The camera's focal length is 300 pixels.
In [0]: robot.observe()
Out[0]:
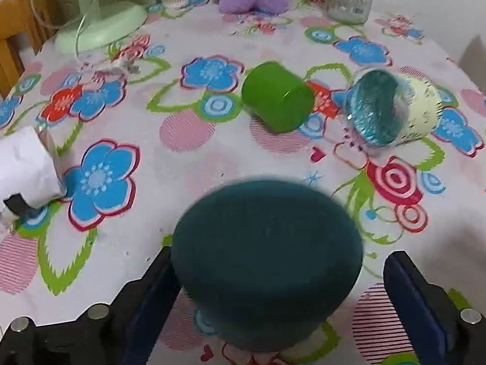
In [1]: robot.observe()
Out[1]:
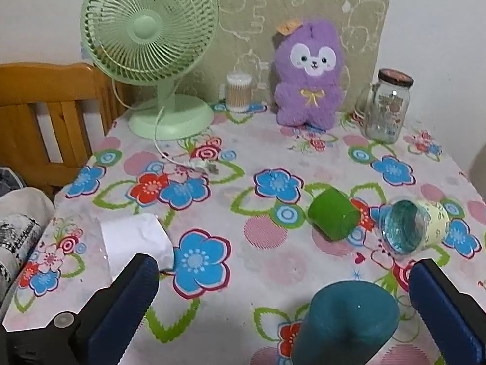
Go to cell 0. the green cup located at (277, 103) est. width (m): 0.067
